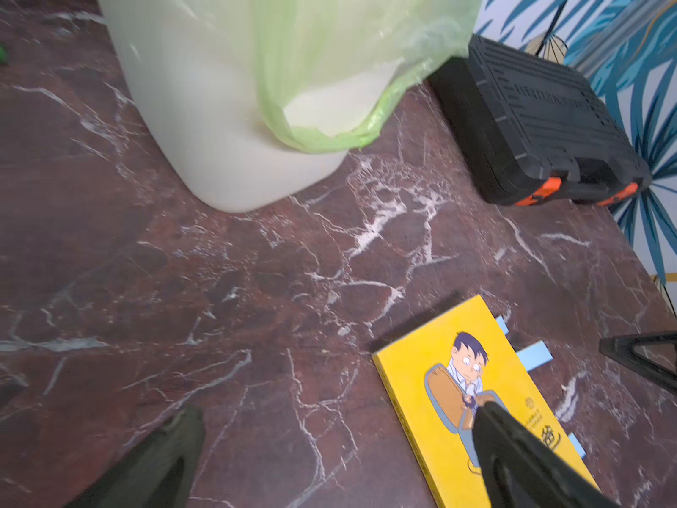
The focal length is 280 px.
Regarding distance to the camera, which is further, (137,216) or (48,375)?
(137,216)

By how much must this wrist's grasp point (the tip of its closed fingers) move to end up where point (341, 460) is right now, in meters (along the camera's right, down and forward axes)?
(0.003, 0.104, 0.131)

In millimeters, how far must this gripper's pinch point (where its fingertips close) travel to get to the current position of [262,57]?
129

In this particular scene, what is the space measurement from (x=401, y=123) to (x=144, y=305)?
1.288 feet

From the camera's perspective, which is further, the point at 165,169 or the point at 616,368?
the point at 616,368

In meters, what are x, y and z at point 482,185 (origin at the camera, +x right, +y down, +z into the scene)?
(0.212, -0.094, 0.420)

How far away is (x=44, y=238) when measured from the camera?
0.21m

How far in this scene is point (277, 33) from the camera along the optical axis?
107 mm

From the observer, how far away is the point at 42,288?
0.20 m

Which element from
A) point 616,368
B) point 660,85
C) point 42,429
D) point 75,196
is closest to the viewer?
point 42,429

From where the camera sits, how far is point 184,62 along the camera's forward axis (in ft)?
0.47

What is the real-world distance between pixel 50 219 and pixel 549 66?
0.76 meters

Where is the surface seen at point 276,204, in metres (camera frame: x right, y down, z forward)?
(-0.065, -0.048, 0.297)

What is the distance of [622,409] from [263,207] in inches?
19.62

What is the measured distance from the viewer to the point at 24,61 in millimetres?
261

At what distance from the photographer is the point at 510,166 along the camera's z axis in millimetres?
377

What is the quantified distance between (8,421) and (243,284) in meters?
0.16

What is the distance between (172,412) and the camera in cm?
20.0

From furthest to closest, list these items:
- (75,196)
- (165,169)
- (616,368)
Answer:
(616,368), (165,169), (75,196)

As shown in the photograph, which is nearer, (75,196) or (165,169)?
(75,196)

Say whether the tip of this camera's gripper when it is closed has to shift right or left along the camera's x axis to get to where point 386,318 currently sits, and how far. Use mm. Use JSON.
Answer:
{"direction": "right", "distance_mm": 50}

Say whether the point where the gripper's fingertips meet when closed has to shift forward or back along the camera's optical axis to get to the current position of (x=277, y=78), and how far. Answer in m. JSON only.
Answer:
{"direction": "forward", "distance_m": 0.028}

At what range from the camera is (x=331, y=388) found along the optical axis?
0.805 ft

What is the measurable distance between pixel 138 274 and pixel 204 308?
0.183 ft

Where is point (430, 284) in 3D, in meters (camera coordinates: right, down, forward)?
(0.107, 0.033, 0.330)

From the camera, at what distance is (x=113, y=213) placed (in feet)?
0.78

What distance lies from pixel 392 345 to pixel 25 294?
282 mm
